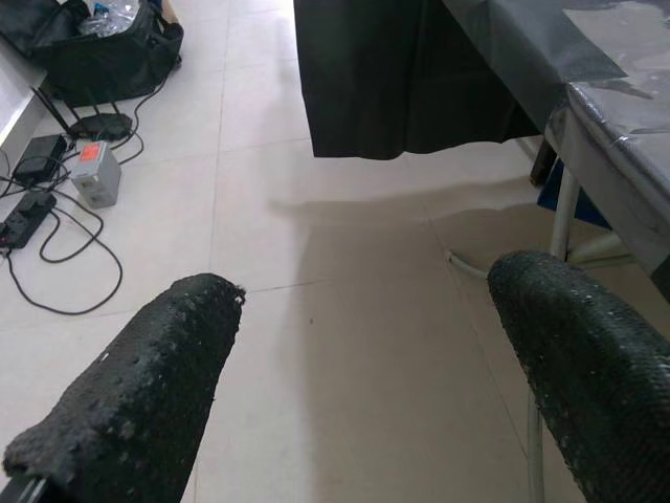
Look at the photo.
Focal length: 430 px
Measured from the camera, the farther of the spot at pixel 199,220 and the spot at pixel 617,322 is the spot at pixel 199,220.
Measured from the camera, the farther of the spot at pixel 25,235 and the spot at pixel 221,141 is the spot at pixel 221,141.
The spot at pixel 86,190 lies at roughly 1.154 metres from the camera.
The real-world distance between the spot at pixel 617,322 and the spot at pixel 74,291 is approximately 1.158 metres.
